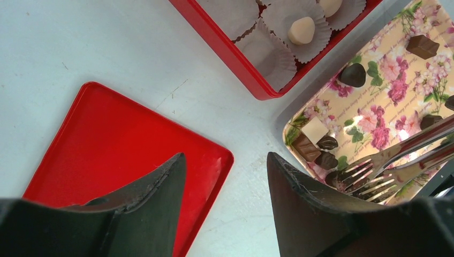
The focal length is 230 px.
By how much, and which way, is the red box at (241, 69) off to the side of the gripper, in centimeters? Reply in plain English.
The side offset from the fingertips to the red box at (241, 69) works out to 1.8 cm right.
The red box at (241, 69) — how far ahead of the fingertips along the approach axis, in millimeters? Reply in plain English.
The approach depth from the fingertips to the red box at (241, 69) is about 137 mm.
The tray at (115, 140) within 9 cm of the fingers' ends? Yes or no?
no
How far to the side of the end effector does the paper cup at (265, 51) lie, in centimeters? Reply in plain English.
The arm's lateral step to align the jaws with the paper cup at (265, 51) is 5.1 cm right.
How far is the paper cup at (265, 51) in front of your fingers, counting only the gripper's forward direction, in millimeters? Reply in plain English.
To be level with the paper cup at (265, 51), the gripper must still advance 185 mm.
